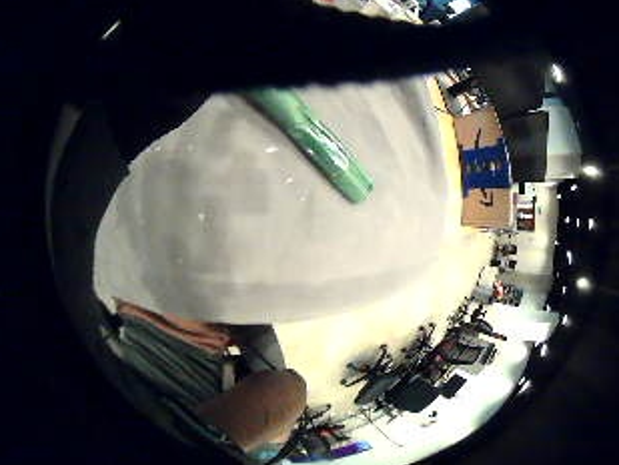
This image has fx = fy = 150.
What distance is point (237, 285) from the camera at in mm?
The camera is 132 mm from point (237, 285).
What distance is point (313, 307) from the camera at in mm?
The camera is 162 mm from point (313, 307).
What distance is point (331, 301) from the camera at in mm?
The camera is 169 mm from point (331, 301).
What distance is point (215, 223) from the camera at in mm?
The camera is 118 mm from point (215, 223).
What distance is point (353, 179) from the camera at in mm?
The camera is 141 mm from point (353, 179).
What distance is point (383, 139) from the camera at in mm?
The camera is 166 mm from point (383, 139).
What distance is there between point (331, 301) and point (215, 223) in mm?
The distance is about 143 mm.
